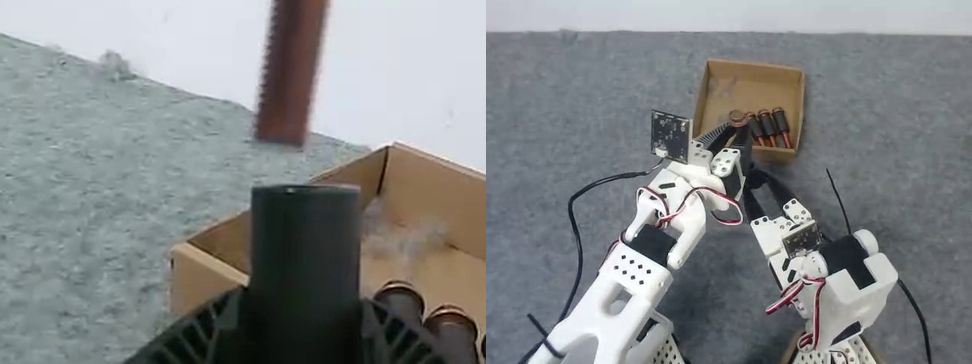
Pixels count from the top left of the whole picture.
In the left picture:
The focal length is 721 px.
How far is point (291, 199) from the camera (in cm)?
12.6
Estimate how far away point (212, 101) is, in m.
0.568
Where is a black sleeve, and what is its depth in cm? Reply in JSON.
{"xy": [305, 260], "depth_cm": 12.5}
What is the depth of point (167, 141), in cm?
47.1
